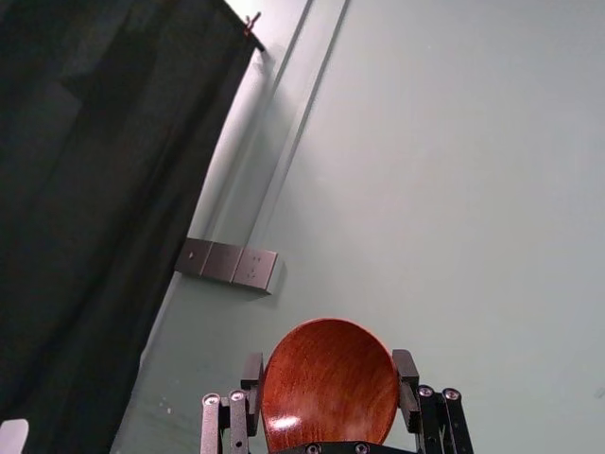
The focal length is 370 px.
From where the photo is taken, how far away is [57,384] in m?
0.756

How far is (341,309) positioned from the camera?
0.749 m

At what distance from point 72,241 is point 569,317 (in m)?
0.942

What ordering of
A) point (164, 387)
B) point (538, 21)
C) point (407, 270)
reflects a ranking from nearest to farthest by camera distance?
point (407, 270) → point (164, 387) → point (538, 21)

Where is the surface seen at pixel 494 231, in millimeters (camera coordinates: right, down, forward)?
(371, 6, 712)

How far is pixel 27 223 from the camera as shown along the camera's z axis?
2.314 feet

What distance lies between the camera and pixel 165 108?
36.33 inches

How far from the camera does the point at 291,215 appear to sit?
2.915 feet

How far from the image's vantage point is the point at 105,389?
79.3 cm

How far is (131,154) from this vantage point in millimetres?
856

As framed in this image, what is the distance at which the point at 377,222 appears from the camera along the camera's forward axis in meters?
0.802

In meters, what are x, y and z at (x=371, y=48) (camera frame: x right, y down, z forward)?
(0.192, -0.497, 1.026)

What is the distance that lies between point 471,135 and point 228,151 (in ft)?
2.041

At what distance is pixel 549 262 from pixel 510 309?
0.112 metres

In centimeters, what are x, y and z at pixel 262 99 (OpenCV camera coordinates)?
(-11.8, -38.2, 110.6)

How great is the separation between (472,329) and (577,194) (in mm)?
325

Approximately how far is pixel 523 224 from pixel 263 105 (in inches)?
29.50

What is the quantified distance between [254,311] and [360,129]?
50.7 cm

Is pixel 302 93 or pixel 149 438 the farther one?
pixel 302 93

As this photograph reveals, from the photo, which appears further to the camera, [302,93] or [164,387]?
[302,93]

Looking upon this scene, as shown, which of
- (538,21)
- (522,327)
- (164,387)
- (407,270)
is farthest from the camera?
(538,21)

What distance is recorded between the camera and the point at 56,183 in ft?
2.421
